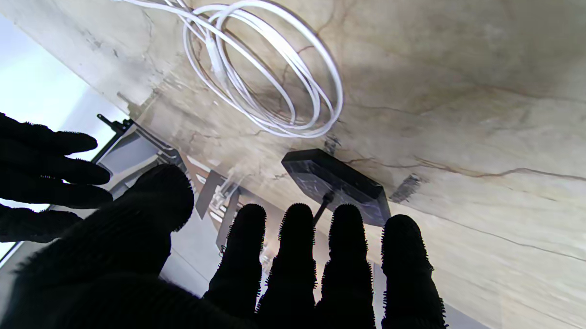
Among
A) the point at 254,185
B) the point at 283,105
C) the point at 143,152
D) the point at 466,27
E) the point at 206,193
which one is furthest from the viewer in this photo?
the point at 143,152

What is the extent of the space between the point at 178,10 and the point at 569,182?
7.20 inches

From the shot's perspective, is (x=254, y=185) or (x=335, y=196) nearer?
(x=335, y=196)

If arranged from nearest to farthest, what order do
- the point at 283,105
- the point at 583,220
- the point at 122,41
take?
the point at 583,220 < the point at 283,105 < the point at 122,41

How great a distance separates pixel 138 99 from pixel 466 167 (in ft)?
1.556

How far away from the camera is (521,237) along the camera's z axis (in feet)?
0.445

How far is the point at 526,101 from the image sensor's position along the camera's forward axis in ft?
0.255

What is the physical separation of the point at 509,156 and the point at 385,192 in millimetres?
90

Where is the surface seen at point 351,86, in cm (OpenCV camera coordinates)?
(2.5, -3.3, 11.5)

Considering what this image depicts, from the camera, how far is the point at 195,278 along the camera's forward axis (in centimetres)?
57.7

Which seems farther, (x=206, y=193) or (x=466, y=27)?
(x=206, y=193)

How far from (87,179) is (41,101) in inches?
50.73

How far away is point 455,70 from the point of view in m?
0.083

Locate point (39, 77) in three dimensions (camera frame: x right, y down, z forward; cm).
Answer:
(-103.6, -35.4, 103.6)

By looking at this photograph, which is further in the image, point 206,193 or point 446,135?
point 206,193

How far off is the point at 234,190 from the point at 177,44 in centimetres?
52.7

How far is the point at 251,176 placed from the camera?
1.429 ft

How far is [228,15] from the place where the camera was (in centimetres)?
12.1

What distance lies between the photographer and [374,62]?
0.097 meters

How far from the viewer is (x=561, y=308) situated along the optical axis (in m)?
0.178

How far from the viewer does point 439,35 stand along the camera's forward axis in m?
0.077

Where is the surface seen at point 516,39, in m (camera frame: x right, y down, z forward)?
(0.055, -0.031, 0.067)

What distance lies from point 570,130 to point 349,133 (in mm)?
85
